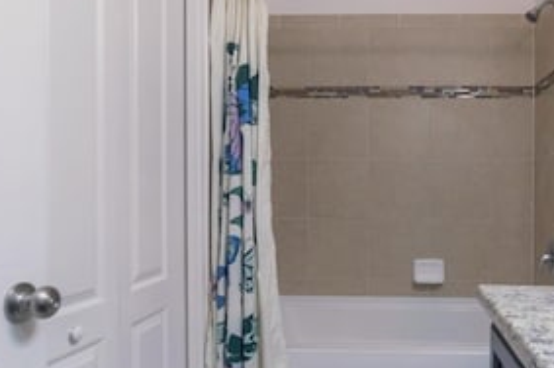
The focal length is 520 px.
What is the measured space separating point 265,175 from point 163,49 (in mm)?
536

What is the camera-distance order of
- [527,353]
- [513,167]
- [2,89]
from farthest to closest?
[513,167] → [2,89] → [527,353]

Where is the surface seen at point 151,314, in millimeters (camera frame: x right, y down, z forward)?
(-369, 411, 1707)

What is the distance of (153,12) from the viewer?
1.75 m

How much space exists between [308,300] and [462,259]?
85cm

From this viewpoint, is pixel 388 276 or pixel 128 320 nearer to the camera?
pixel 128 320

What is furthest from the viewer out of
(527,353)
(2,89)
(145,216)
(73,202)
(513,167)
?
(513,167)

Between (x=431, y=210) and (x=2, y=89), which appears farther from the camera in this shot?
(x=431, y=210)

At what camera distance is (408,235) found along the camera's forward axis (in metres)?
2.67

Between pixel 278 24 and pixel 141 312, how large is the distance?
1792 mm

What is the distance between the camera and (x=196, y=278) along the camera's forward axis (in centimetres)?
194

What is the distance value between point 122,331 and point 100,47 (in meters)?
0.76

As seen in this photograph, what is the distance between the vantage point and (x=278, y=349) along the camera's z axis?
1.97m

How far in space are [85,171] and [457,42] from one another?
2.02 m

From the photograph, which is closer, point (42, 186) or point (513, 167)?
point (42, 186)

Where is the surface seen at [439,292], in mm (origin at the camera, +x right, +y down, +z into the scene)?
(870, 578, 2602)

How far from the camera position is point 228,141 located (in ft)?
6.45

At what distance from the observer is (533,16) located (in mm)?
2290

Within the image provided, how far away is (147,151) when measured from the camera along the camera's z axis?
1.70 metres

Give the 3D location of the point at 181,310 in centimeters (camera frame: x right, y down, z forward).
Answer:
(-31, 45, 190)

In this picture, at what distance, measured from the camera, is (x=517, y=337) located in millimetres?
692

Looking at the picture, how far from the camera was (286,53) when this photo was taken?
286 cm

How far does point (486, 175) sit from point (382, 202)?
0.57m
